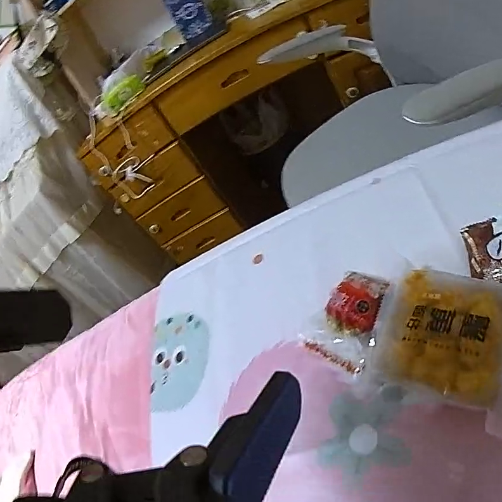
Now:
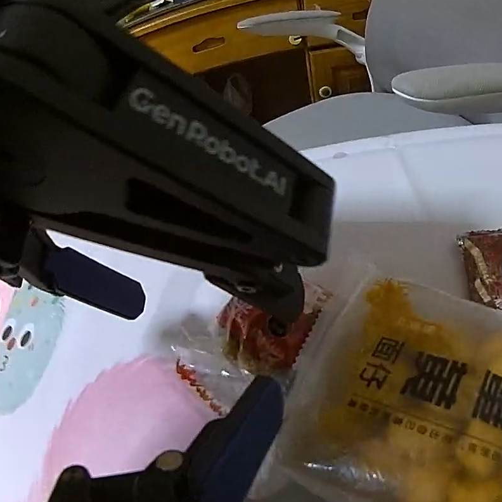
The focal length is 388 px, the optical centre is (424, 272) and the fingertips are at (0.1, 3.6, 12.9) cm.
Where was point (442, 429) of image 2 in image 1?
[447, 344]
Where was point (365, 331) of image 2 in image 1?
[407, 302]
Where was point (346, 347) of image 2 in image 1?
[398, 312]
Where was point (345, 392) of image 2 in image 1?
[400, 335]
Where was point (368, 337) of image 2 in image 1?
[409, 305]
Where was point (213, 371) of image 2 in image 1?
[328, 341]
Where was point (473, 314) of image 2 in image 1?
[461, 283]
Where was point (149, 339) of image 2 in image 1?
[281, 332]
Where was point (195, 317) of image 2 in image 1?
[310, 314]
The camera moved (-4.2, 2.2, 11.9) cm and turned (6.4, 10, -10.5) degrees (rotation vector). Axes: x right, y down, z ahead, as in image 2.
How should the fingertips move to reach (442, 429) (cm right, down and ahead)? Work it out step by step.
Same point in image 1: (447, 344)
Lens distortion: small
Without the rotation = (447, 344) rotated by (-6.4, -10, 10.5) degrees = (361, 387)
Shift in x = 361 − 442 = -81 px
Pixels from centre = 361 − 424 = -63 px
Depth = (focal length × move right − pixels from centre × move ahead) / shift = (388 × (-4.2) − (-63) × 11.9) / (-81) = (-1629.6 − (-749.7)) / (-81) = -879.9 / (-81) = 10.9 cm
Right of the camera ≈ 0.5 cm
Down from the camera ≈ 4.7 cm
From the fingertips = (right, down, depth) − fingertips = (0.5, 4.7, 10.9) − (0.1, 3.6, 12.9) = (0.4, 1.1, -2.0) cm
Is that point where the fingertips would close? yes
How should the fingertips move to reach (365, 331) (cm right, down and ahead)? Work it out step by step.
Same point in image 1: (407, 302)
Lens distortion: small
Without the rotation = (407, 302) rotated by (-6.4, -10, 10.5) degrees = (328, 337)
Shift in x = 328 − 365 = -37 px
Pixels from centre = 328 − 424 = -96 px
Depth = (focal length × move right − pixels from centre × move ahead) / shift = (388 × (-4.2) − (-96) × 11.9) / (-37) = (-1629.6 − (-1142.4)) / (-37) = -487.2 / (-37) = 13.2 cm
Right of the camera = (x − centre x) × depth / focal length = (365 − 424) × 13.2 / 388 = -2.0 cm
Down from the camera = (y − centre y) × depth / focal length = (331 − 272) × 13.2 / 388 = 2.0 cm
From the fingertips = (right, down, depth) − fingertips = (-2.0, 2.0, 13.2) − (0.1, 3.6, 12.9) = (-2.1, -1.6, 0.3) cm
Is that point where the fingertips would close? maybe
